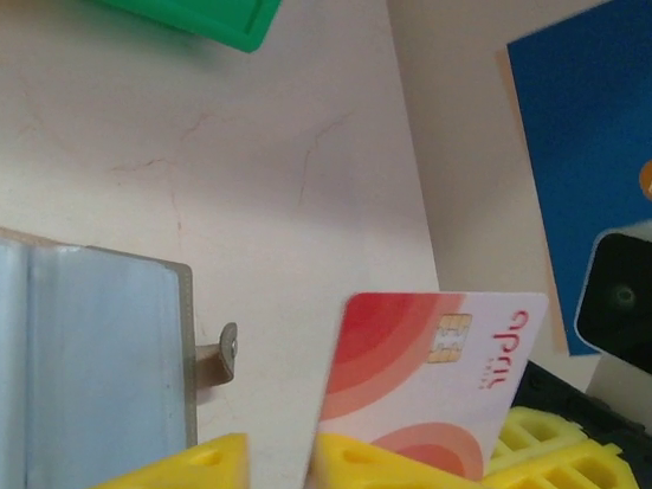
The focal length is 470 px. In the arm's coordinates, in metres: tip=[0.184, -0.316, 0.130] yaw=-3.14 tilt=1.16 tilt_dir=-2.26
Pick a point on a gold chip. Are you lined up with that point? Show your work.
Gold chip: at (452, 338)
Spot straight below the gripper: (13, 454)
Error right in the picture ≈ 0.015 m
Error up in the picture ≈ 0.022 m
Picture right, in the arm's axes = (cos(yaw), sin(yaw)) = (cos(-3.14), sin(-3.14)) = (-1.000, -0.002)
Picture up, in the arm's axes = (-sin(yaw), cos(yaw)) = (0.002, -1.000)
Move = error right * picture right + error up * picture up = 0.015 * (-1.000, -0.002) + 0.022 * (0.002, -1.000) = (-0.015, -0.022) m
New position = tip + move = (0.184, -0.316) + (-0.015, -0.022) = (0.169, -0.338) m
Distance to move = sqrt((-0.015)^2 + (-0.022)^2) = 0.027 m
Lined up (within 0.02 m)? 0.027 >= 0.02, so no
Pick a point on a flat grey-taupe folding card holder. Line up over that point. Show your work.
Flat grey-taupe folding card holder: at (37, 391)
Spot straight below the gripper: (13, 454)
Error right in the picture ≈ 0.004 m
Error up in the picture ≈ 0.020 m
Picture right, in the arm's axes = (cos(yaw), sin(yaw)) = (cos(-3.14), sin(-3.14)) = (-1.000, -0.002)
Picture up, in the arm's axes = (-sin(yaw), cos(yaw)) = (0.002, -1.000)
Move = error right * picture right + error up * picture up = 0.004 * (-1.000, -0.002) + 0.020 * (0.002, -1.000) = (-0.004, -0.020) m
New position = tip + move = (0.184, -0.316) + (-0.004, -0.020) = (0.180, -0.336) m
Distance to move = sqrt((-0.004)^2 + (-0.020)^2) = 0.02040 m
Already lined up (within 0.02 m)? 0.02040 >= 0.02, so no
